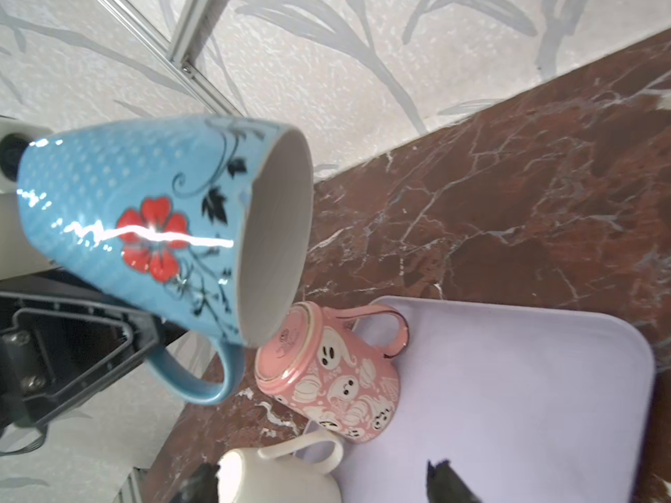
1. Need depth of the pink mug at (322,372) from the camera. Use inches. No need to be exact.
11 in
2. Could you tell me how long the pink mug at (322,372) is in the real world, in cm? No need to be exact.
14 cm
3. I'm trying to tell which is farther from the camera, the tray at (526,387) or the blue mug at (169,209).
The tray
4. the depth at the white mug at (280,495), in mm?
285 mm
